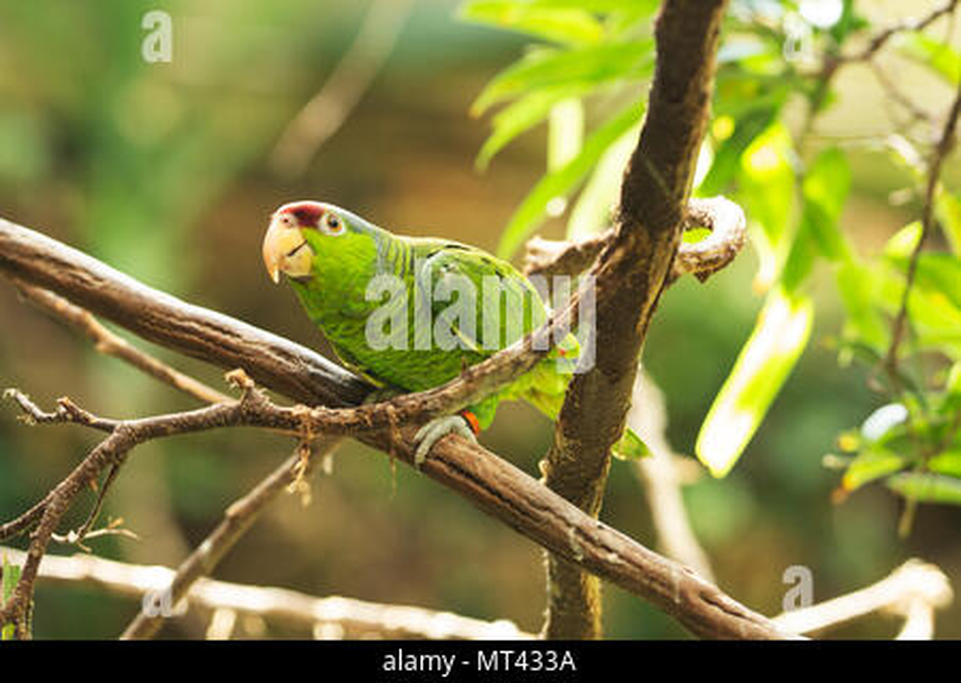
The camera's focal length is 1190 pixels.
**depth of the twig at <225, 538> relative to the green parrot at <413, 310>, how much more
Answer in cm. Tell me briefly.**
12.7cm, approximately.

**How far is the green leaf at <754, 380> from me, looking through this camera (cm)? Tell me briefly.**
Somewhere near 98.3cm.

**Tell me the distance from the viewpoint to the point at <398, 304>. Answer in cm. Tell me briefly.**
Maybe 82.1cm.

